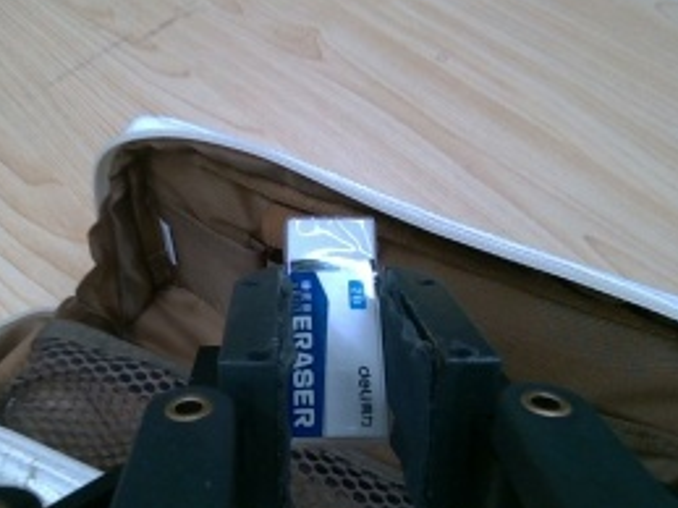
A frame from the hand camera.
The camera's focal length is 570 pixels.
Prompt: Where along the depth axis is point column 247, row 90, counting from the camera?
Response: I'd say 316 millimeters.

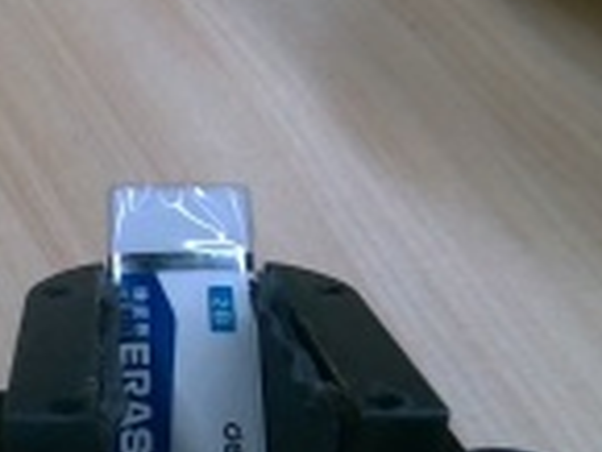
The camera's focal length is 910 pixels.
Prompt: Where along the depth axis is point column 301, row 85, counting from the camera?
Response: I'd say 190 millimeters.

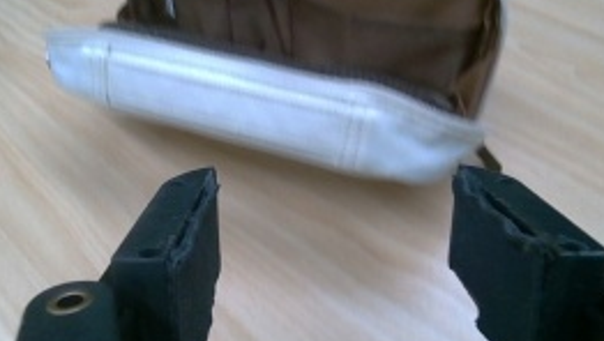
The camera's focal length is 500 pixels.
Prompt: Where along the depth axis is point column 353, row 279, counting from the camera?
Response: I'd say 244 millimeters.

